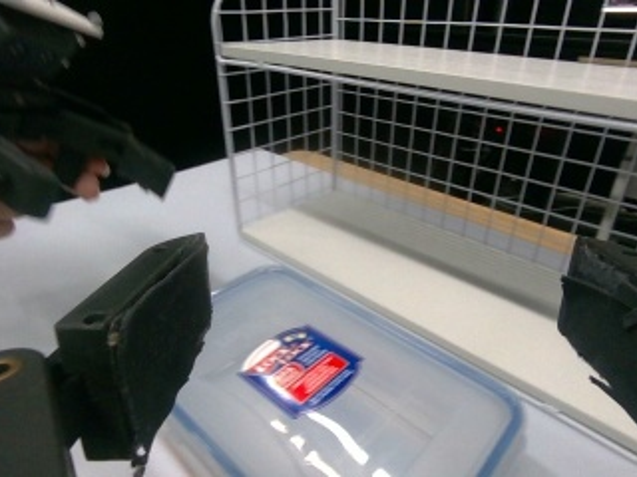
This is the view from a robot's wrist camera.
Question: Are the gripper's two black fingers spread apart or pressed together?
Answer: The two black fingers are spread apart.

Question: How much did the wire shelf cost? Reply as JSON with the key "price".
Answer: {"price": "can't tell from the photo"}

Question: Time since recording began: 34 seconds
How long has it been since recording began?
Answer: 34 seconds

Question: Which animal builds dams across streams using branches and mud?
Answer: Beavers build dams across streams using branches and mud.

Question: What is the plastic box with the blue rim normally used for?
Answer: Storing food

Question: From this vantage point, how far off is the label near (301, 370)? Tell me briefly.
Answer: Roughly 22.1 cm.

